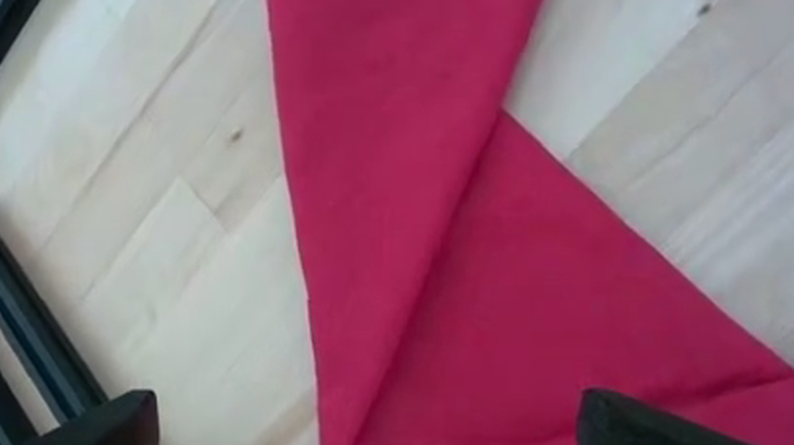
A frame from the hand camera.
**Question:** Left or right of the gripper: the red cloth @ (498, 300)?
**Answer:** right

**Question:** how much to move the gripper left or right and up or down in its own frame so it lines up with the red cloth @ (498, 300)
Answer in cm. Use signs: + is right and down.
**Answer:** (6, 2)

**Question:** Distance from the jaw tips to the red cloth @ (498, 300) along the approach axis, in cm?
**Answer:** 13

